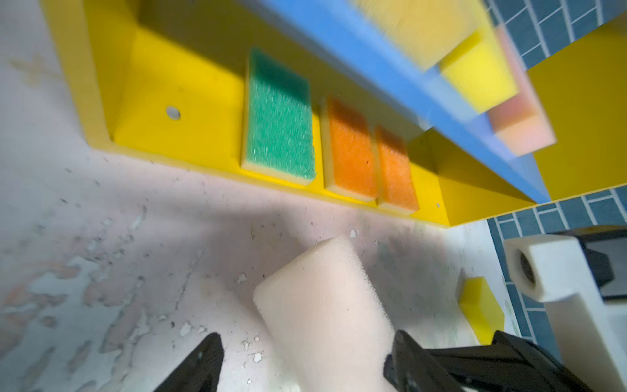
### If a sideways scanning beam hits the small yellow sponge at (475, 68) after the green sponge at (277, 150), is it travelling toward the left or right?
right

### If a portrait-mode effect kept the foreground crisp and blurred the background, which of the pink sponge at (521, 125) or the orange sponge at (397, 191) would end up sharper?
the pink sponge

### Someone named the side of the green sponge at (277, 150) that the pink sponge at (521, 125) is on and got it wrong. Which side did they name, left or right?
left

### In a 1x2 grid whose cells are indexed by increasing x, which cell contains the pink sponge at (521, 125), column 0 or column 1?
column 1

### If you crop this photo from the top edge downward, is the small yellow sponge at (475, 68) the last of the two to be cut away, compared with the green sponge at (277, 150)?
no

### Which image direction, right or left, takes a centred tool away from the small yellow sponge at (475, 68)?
left

